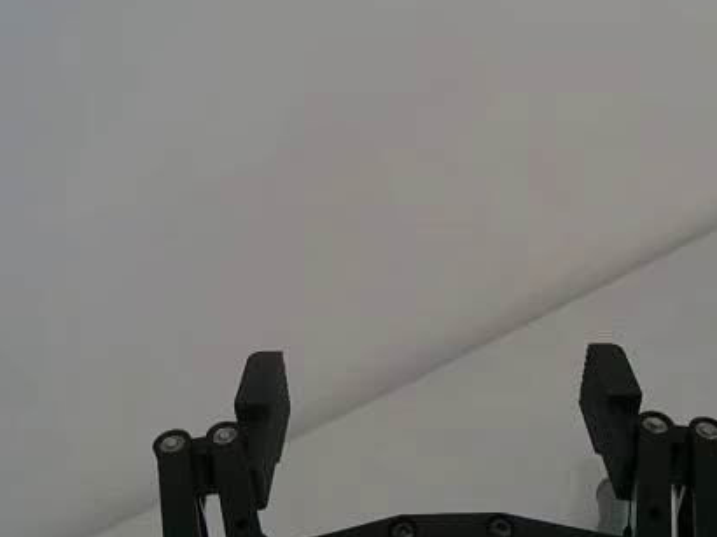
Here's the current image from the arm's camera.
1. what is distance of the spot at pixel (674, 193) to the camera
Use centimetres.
It's about 46 centimetres away.
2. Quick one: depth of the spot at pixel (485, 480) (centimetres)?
It's roughly 29 centimetres from the lens.
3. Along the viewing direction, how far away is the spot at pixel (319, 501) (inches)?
The camera is 12 inches from the spot at pixel (319, 501).
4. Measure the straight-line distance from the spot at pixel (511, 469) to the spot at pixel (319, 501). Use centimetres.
Around 8 centimetres, point to point.
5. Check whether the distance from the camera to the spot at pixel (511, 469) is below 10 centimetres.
no
